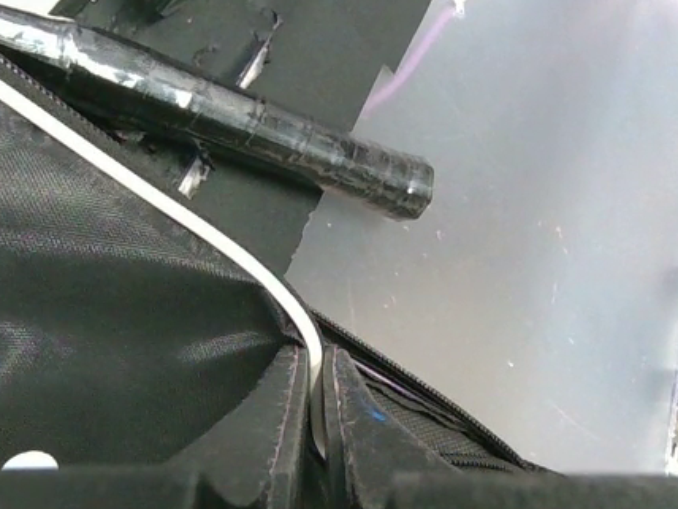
Measured from the camera, point (659, 167) is 0.53 meters away.
Between point (395, 26) and point (639, 218), the greater distance from the camera belongs to point (639, 218).
The distance from the camera to point (502, 159) exceeds that to point (303, 363) by 0.24 meters.
